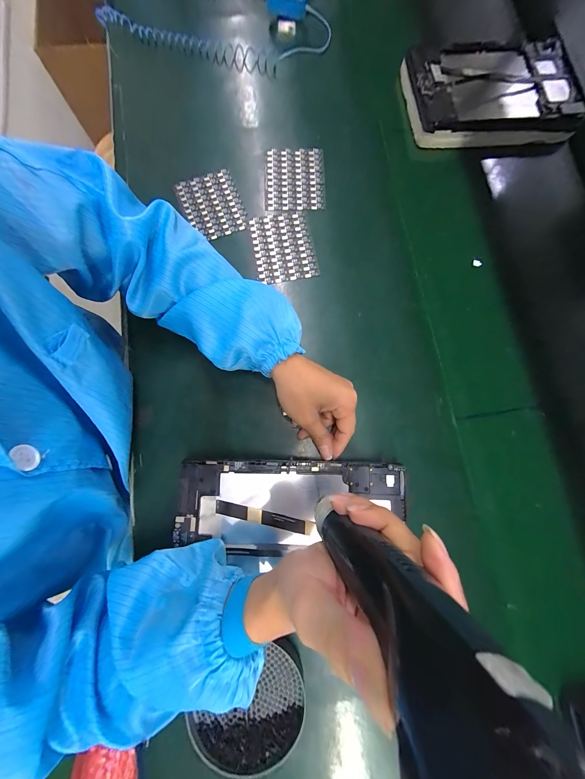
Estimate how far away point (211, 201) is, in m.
0.346
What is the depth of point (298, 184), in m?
0.349
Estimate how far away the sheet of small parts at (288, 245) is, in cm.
33.8
